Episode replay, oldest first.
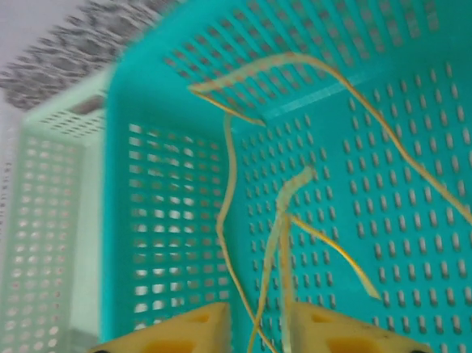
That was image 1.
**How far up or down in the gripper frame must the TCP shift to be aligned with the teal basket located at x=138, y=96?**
3.8 centimetres up

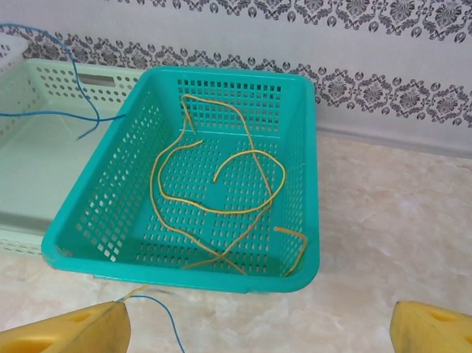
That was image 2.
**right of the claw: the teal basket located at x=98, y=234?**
no

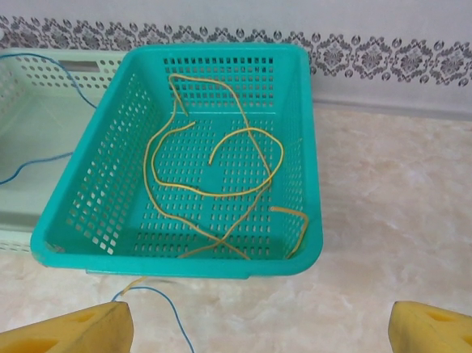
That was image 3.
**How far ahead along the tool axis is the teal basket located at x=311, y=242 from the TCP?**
16.1 centimetres

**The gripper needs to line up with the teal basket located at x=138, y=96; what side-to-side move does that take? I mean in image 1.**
8.8 centimetres to the left

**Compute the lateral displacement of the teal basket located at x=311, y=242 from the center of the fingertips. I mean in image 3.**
4.5 centimetres to the right

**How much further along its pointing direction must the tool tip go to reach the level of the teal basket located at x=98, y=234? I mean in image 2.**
23.7 centimetres

